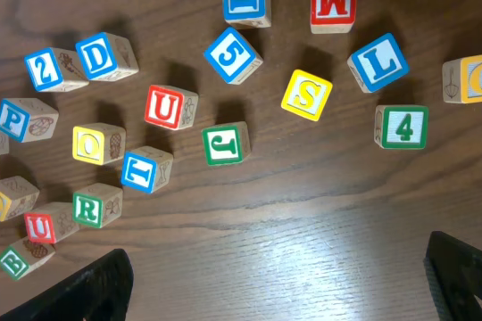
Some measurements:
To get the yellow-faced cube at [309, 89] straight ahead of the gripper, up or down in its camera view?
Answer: Up
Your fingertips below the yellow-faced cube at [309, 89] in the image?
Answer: Yes
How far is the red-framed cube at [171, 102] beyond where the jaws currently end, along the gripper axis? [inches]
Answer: Approx. 6.0 inches
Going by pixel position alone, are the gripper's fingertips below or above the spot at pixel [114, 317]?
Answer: Above
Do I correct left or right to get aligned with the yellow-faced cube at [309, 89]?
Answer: Right
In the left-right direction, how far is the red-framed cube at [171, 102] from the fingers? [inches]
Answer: Left 3.1 inches
